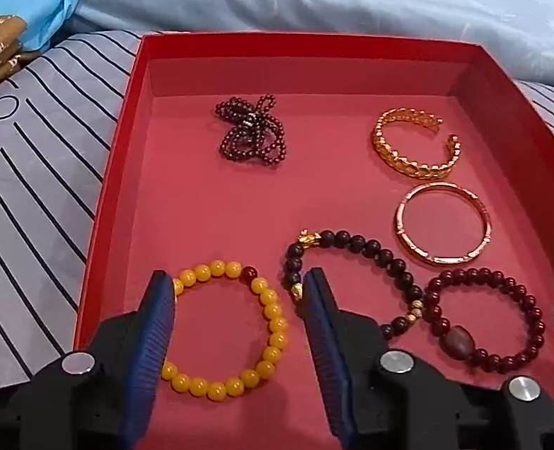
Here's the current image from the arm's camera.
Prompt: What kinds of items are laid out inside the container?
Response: Beaded bracelets and gold-coloured bangles

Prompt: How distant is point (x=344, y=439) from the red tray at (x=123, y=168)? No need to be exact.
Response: About 16 cm, straight-line.

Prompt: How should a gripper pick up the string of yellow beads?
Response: Pinch some beads gently and lift slowly

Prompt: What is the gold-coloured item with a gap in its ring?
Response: An open cuff bangle

